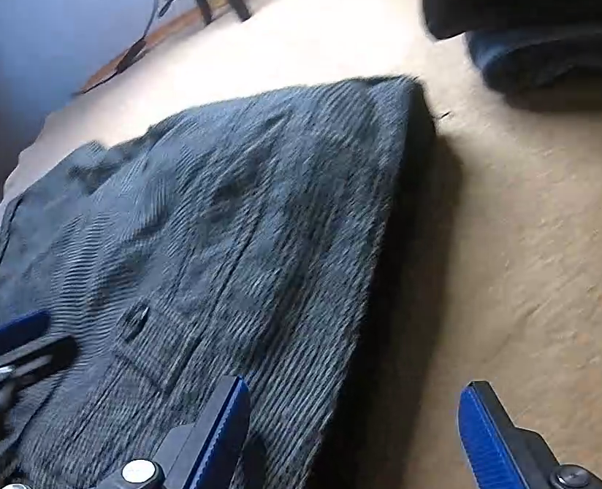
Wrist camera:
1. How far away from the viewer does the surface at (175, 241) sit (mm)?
Depth: 194mm.
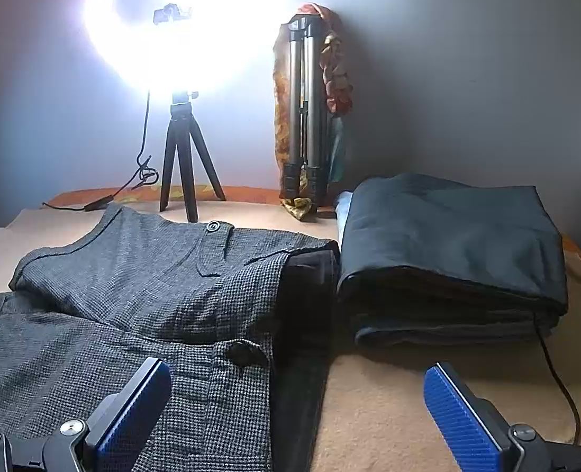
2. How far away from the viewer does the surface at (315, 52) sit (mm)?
Depth: 403mm.
